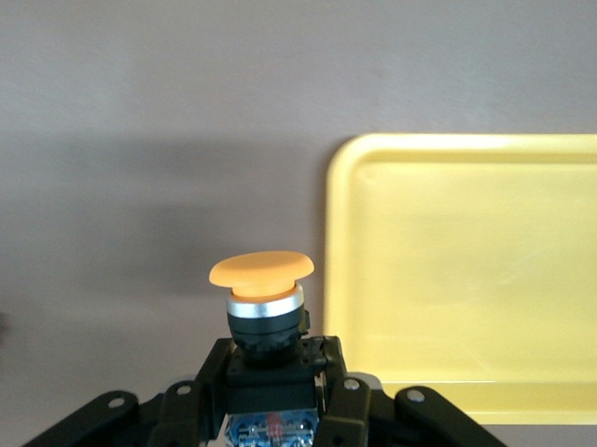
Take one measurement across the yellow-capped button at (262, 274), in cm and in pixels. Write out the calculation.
Physical size ≈ 4.0 cm
Edge pixels: (209, 280), (314, 270)
Size in the image = √((314 − 209)² + (280 − 270)²) = 105 px
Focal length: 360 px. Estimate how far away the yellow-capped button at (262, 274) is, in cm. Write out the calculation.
Depth = focal length × physical size / size in the image = 360 × 4.0 / 105 = 13.7 cm
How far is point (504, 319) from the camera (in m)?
0.340
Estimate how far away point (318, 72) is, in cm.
28.9
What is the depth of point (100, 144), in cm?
30.1
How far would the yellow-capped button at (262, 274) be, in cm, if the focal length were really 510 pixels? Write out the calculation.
Depth = focal length × physical size / size in the image = 510 × 4.0 / 105 = 19.4 cm
